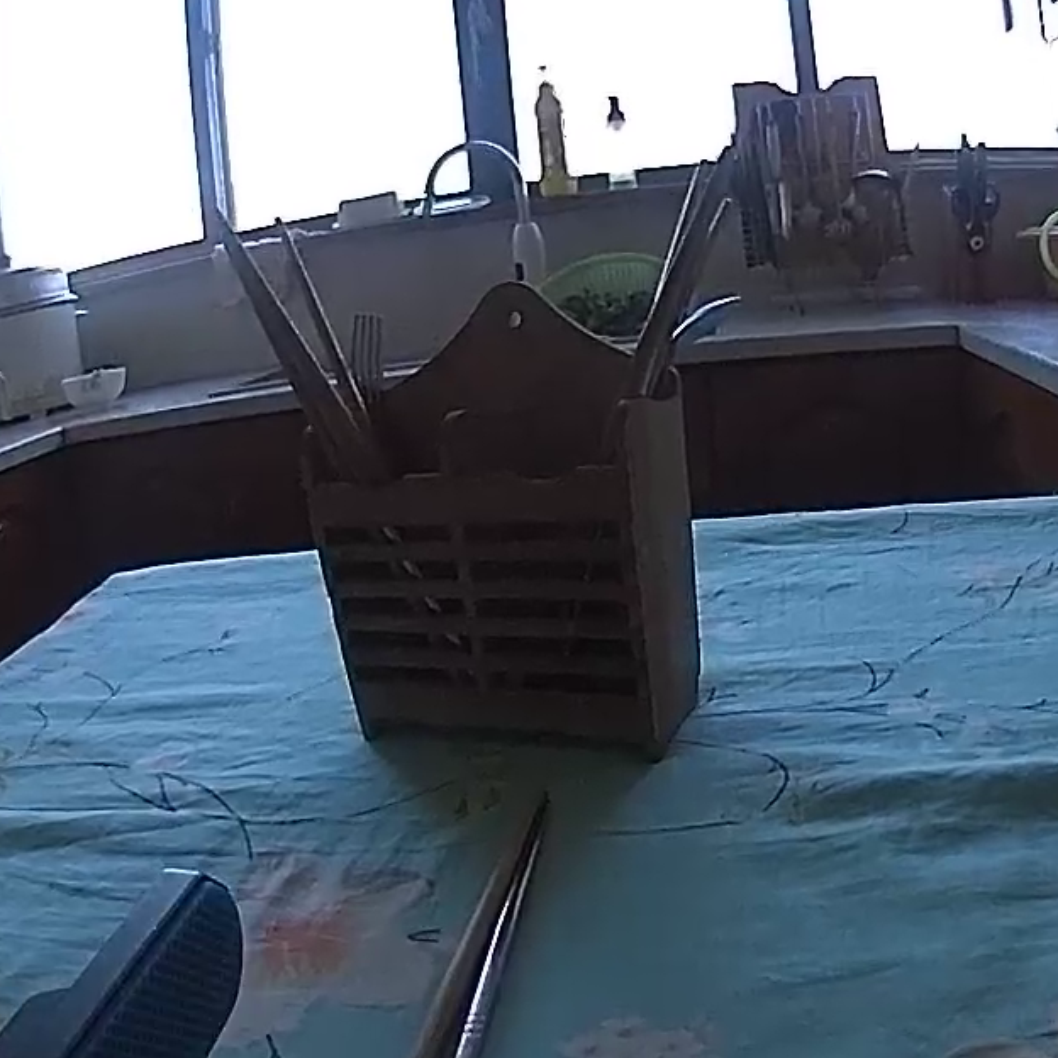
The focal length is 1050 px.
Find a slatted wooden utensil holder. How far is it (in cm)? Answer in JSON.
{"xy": [509, 587], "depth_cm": 37.6}
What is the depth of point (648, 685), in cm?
37.4
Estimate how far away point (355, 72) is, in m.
1.801
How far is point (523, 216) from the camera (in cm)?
172.0
